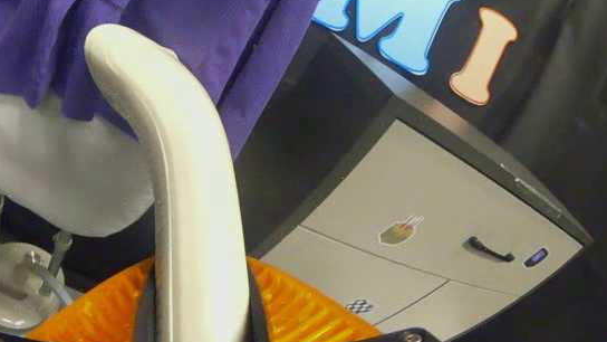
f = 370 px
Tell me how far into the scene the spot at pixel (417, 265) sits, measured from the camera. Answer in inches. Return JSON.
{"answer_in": 15.1}
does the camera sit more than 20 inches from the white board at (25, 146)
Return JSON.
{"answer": false}
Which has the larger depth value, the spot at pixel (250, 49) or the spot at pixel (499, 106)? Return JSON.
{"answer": "spot at pixel (499, 106)"}
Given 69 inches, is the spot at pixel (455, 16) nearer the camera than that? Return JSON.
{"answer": true}
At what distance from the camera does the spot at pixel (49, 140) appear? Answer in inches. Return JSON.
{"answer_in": 9.3}
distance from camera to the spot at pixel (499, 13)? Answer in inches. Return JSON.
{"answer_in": 33.3}
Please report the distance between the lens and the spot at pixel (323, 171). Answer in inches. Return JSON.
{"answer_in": 11.2}
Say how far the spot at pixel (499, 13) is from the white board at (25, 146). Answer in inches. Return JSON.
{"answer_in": 43.7}
